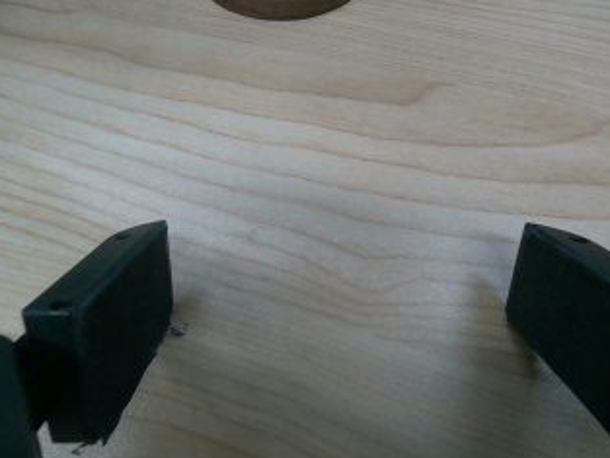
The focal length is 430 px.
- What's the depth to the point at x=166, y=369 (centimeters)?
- About 9.4 centimeters
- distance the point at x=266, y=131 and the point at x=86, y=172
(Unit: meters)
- About 0.052 meters
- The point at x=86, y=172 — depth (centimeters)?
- About 11.9 centimeters
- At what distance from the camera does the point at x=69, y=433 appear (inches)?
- About 2.4 inches
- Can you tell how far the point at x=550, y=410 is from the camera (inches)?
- About 3.6 inches
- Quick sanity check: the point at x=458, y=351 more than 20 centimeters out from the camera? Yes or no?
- No
